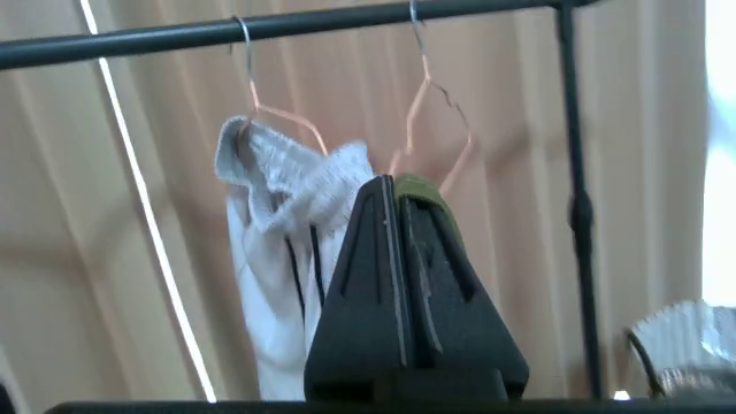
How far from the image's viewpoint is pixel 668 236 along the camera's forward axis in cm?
93.7

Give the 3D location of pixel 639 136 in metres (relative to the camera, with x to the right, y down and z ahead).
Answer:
(0.620, -0.158, 0.836)

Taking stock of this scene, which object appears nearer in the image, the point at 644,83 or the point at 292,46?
the point at 292,46

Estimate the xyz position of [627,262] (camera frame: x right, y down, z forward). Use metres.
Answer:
(0.633, 0.138, 0.895)

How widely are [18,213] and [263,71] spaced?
351mm

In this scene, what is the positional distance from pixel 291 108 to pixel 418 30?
9.46 inches

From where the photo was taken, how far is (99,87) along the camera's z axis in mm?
450

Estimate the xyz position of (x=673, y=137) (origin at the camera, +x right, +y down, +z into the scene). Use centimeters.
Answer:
(72.5, -16.2, 87.1)

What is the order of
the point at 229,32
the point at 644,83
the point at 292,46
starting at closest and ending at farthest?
1. the point at 229,32
2. the point at 292,46
3. the point at 644,83

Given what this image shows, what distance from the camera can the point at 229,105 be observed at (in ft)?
1.706

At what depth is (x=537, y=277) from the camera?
0.782m

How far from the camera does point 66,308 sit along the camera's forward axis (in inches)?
18.92

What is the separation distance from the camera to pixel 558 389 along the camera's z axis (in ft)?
2.865

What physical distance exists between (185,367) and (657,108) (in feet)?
3.544

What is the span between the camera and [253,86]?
1.695 feet

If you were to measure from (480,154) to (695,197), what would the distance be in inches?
26.93

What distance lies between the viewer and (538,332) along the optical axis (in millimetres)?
810

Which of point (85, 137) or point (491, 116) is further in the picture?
point (491, 116)

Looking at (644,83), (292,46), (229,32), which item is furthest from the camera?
(644,83)

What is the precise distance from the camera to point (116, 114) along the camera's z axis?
463 millimetres

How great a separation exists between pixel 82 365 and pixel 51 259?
15.6 cm

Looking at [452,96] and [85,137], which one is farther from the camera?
[452,96]

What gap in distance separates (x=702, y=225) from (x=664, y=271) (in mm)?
151
